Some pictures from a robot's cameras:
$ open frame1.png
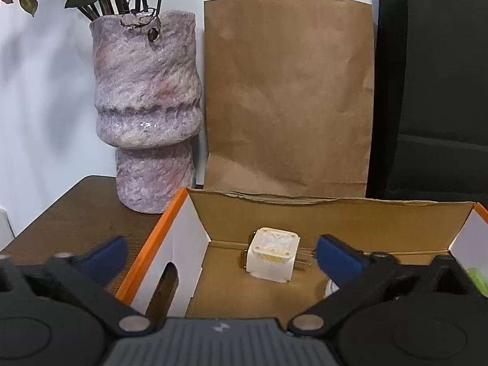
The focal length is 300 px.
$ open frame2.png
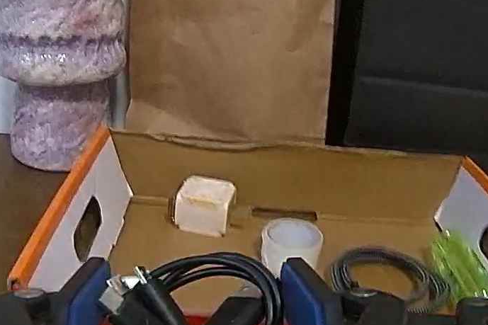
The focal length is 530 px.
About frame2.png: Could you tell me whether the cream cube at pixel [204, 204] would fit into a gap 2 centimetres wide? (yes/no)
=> no
